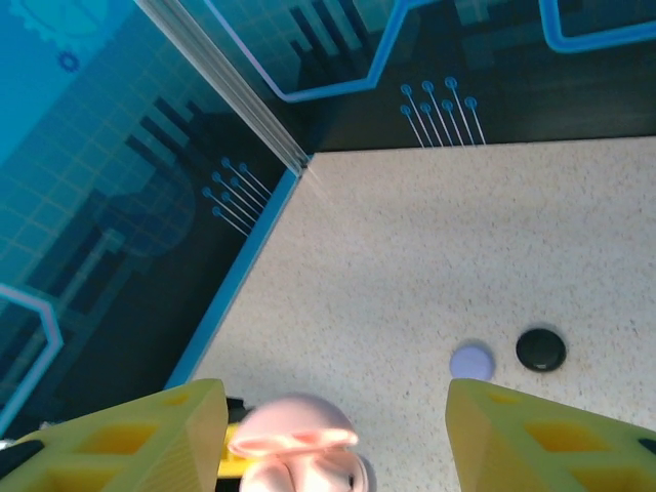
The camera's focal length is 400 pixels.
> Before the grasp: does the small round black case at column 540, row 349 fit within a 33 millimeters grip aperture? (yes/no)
no
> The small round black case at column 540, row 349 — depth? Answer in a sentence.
Relative to the camera, the small round black case at column 540, row 349 sits at a depth of 429 millimeters.
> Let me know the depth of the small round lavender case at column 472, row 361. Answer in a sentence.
The distance between the lens and the small round lavender case at column 472, row 361 is 461 millimeters.
